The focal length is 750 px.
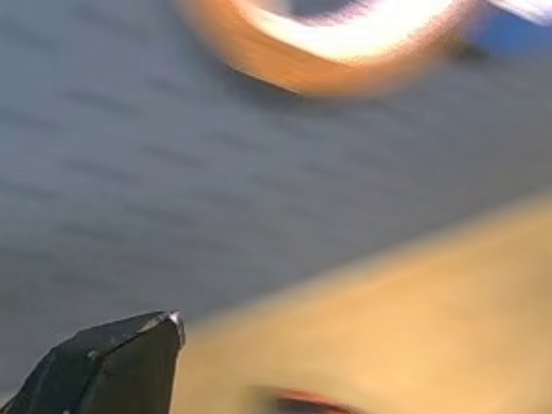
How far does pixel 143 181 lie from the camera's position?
0.825 feet

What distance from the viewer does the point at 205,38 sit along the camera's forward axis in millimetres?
227

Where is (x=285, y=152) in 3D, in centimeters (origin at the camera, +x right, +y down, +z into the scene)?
(0.4, -2.0, 28.5)

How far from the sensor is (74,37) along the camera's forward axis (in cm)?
20.2

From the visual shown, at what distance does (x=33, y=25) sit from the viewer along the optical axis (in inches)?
7.64

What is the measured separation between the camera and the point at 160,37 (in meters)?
0.217

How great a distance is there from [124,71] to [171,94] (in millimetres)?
20

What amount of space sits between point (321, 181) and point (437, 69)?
0.213 feet

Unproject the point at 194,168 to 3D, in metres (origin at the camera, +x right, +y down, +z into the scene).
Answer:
(-0.027, -0.013, 0.261)

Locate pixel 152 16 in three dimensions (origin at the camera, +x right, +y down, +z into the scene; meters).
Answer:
(-0.032, -0.051, 0.211)

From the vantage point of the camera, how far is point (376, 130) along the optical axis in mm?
312

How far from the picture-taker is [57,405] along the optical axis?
7.4cm

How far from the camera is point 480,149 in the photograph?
37.4 centimetres

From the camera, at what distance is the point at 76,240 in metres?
0.251
